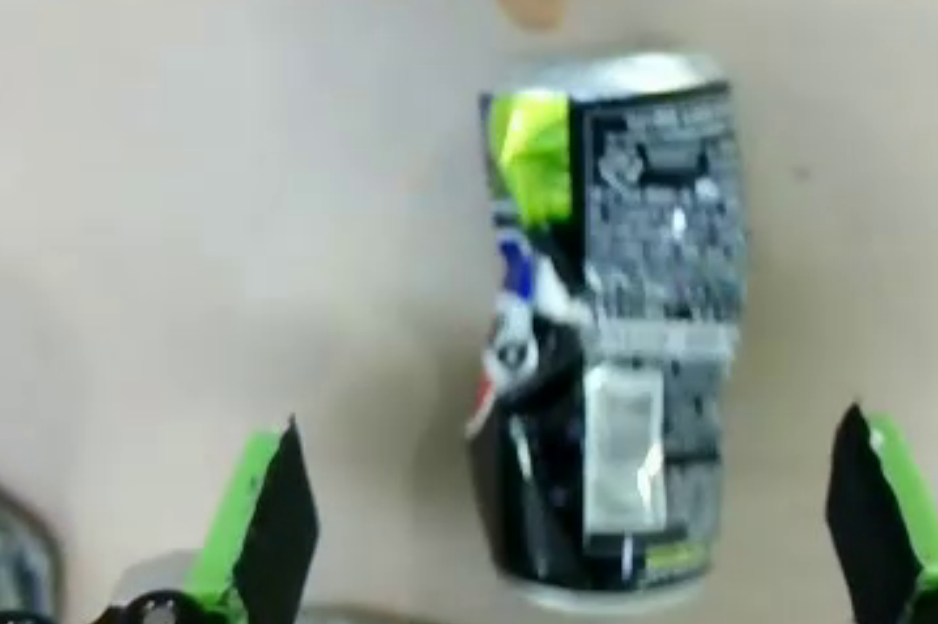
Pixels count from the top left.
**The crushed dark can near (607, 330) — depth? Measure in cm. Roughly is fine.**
18 cm

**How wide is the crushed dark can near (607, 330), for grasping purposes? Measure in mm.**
51 mm

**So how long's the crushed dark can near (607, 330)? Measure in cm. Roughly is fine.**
11 cm

